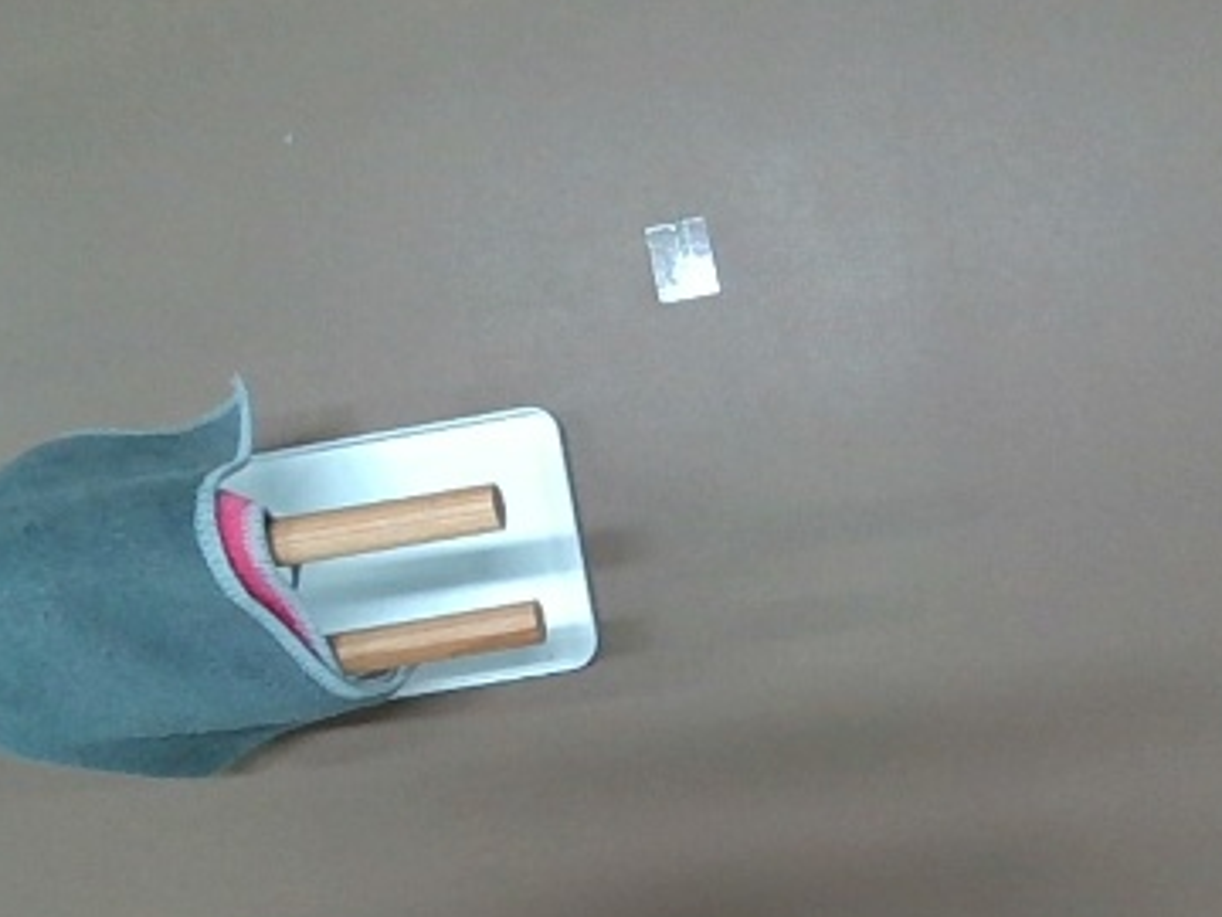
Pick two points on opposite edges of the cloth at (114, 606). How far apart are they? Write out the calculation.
Physical span ≈ 12.6 cm
Edges: (28, 457), (210, 771)
Span in pixels = √((210 - 28)² + (771 - 457)²) = 363 px
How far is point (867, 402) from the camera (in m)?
0.528
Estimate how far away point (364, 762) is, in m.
0.545
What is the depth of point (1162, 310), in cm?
52.3
